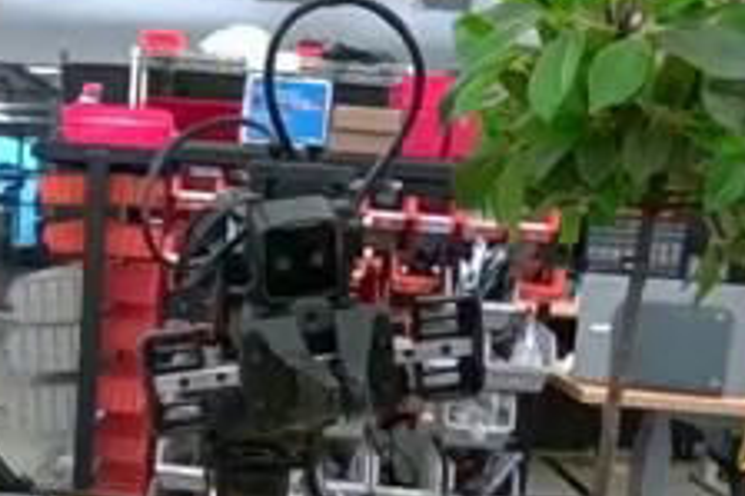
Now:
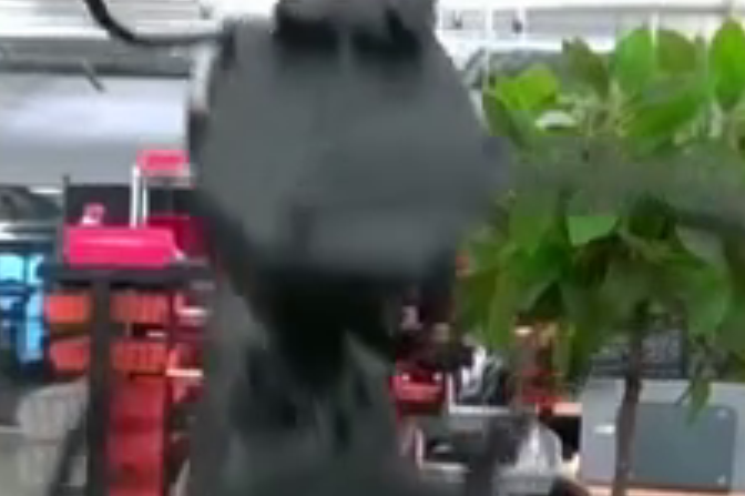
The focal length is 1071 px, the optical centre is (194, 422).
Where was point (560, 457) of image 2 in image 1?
[554, 356]
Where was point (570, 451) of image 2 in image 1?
[564, 350]
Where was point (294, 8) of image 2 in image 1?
moved
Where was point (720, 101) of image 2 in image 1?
out of view
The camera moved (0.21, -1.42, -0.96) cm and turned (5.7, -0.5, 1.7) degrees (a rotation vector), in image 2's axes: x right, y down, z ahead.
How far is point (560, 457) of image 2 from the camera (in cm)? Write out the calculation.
In image 1: (554, 356)
Lens distortion: small
Without the rotation = (554, 356) rotated by (-5.7, 0.5, -1.7) degrees = (563, 452)
Parallax in y = 452 - 457 = -5 px, too small to triangulate
Depth ~ 238.5 cm
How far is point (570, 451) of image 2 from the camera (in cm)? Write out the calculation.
In image 1: (564, 350)
Lens distortion: small
Without the rotation = (564, 350) rotated by (-5.7, 0.5, -1.7) degrees = (573, 446)
Parallax in y = 446 - 451 = -5 px, too small to triangulate
Depth ~ 250.1 cm
